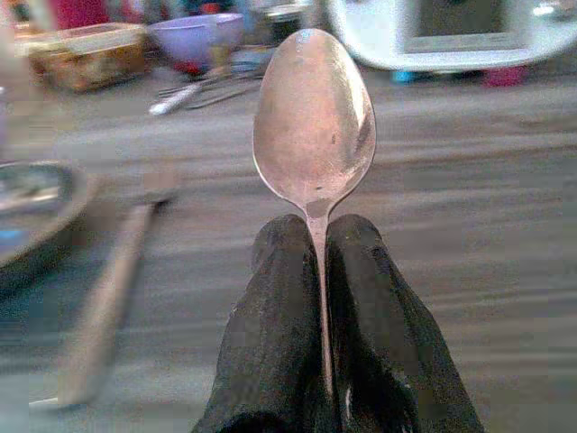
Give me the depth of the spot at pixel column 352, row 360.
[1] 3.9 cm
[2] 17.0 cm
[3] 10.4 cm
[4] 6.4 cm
[4]
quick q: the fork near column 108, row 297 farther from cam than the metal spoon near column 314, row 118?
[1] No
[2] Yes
[2]
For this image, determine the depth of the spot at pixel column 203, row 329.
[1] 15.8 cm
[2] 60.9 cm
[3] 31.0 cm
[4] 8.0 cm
[1]
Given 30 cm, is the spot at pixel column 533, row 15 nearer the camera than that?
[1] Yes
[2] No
[2]
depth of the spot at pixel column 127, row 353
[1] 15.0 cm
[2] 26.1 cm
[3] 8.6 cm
[1]
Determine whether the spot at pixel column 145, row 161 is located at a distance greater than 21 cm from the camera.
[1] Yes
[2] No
[1]
